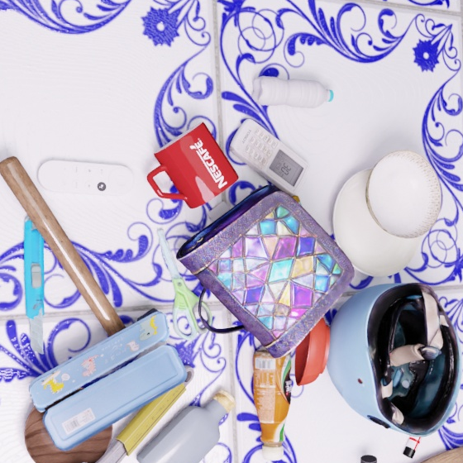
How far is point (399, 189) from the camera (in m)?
1.204
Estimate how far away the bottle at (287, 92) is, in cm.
120.6
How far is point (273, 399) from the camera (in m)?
1.140
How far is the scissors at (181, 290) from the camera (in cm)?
113.1
